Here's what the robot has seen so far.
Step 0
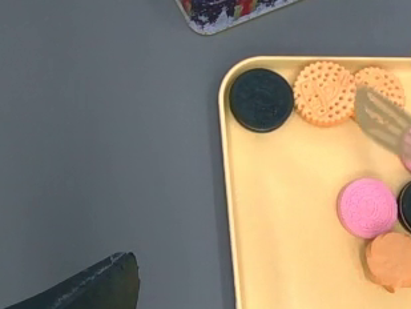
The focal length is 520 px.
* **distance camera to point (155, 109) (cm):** 37.2
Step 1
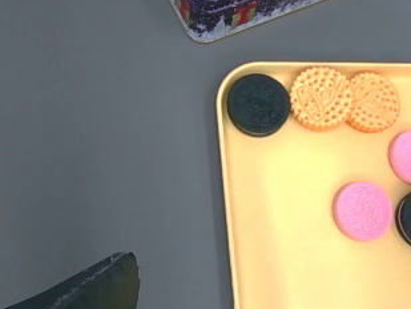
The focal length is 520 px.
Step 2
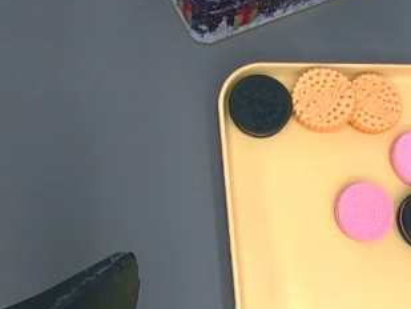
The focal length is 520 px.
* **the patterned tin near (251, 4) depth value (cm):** 37.0
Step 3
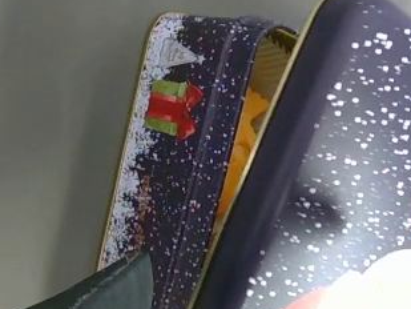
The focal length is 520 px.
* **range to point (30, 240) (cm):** 19.6
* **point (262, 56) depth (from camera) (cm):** 19.8
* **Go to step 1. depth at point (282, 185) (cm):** 37.1
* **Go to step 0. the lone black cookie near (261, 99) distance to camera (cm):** 36.7
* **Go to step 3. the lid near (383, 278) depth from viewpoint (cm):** 16.3
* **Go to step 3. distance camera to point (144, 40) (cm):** 21.4
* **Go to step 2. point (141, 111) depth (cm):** 37.9
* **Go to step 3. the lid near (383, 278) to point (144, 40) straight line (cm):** 12.9
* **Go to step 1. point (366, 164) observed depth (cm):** 38.3
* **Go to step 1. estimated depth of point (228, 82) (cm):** 37.9
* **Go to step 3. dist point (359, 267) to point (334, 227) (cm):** 2.0
